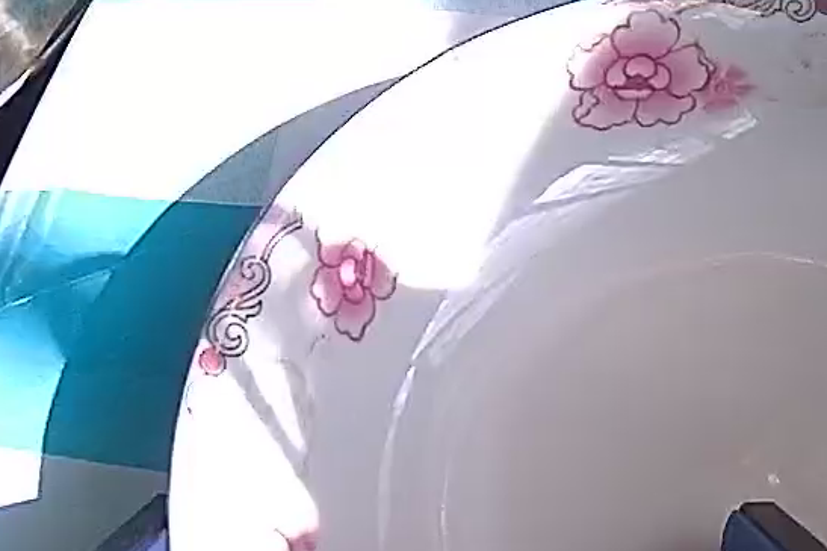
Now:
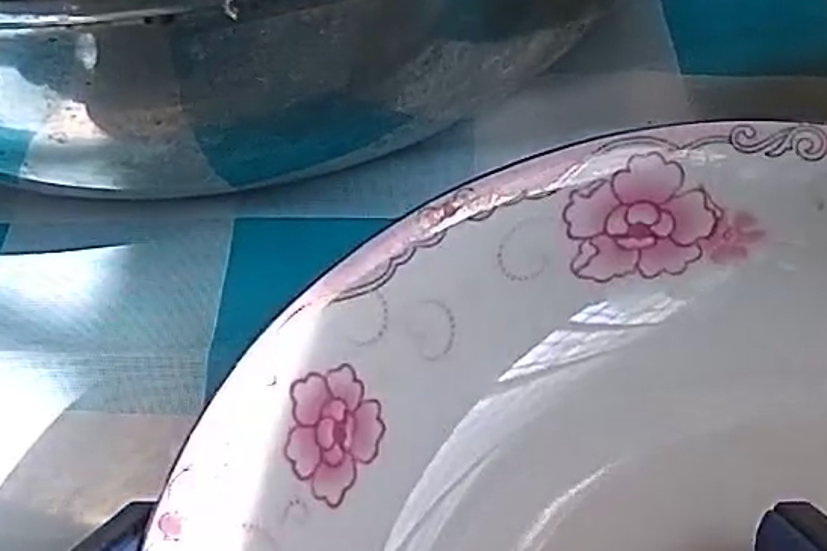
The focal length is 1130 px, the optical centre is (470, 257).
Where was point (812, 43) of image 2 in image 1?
out of view
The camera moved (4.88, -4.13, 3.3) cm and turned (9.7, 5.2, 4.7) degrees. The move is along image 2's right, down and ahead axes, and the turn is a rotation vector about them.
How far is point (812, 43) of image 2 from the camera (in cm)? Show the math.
Match in image 1: out of view, so can't triangulate
Estimated depth: about 30.7 cm
